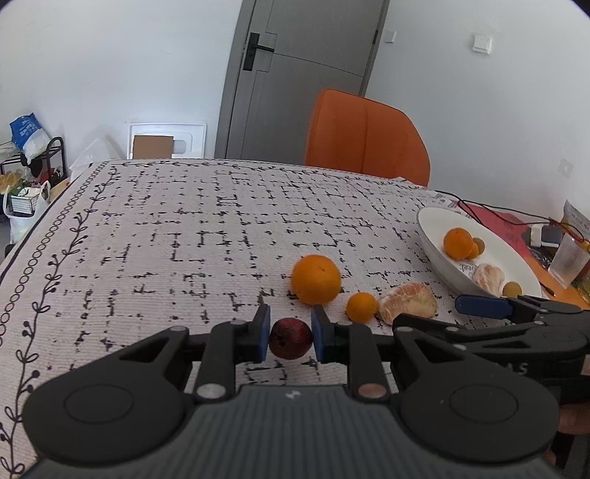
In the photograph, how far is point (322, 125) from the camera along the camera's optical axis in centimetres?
64.7

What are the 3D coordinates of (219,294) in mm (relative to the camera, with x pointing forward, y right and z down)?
(192, -53, 35)

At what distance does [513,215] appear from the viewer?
2.297 feet

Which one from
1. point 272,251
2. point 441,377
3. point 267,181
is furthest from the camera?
point 267,181

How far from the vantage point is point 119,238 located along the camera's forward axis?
0.216m

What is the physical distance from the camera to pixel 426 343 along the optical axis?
8.3 cm

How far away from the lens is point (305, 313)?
7.99 inches

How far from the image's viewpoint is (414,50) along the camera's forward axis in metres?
1.101

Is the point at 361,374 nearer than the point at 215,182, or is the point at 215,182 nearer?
the point at 361,374

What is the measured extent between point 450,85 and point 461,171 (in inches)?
16.61

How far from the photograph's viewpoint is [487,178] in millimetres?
854

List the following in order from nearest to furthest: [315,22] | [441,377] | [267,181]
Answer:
[441,377], [267,181], [315,22]

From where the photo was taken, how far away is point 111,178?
30.5 centimetres

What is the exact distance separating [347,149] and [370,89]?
1.112m

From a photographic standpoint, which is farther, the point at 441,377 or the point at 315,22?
the point at 315,22

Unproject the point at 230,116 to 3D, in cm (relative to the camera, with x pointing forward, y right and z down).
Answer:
(144.1, -36.1, -74.9)

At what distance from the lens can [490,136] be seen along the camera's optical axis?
80.8 cm

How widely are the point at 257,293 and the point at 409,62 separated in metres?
1.561

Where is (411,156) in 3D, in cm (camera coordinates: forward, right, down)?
(81.1, 39.2, -29.4)

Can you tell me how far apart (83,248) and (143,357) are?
185 millimetres

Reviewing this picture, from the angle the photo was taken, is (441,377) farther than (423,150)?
No

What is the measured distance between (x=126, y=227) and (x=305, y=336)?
207 mm

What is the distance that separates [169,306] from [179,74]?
153.0cm
